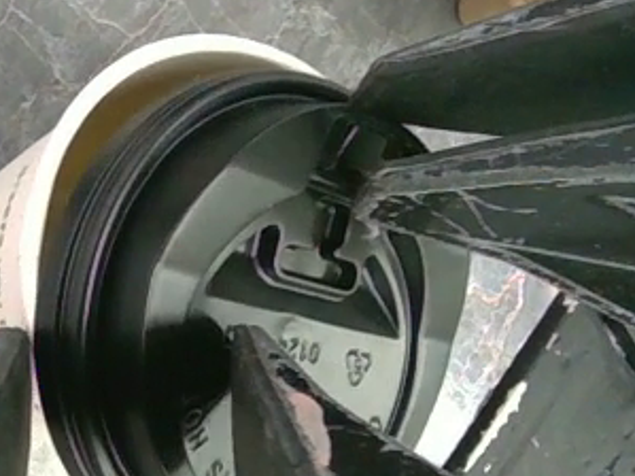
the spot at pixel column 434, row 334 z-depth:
18.8 cm
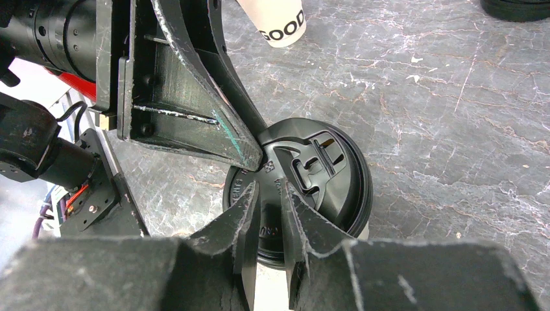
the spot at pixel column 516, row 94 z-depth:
23.9 cm
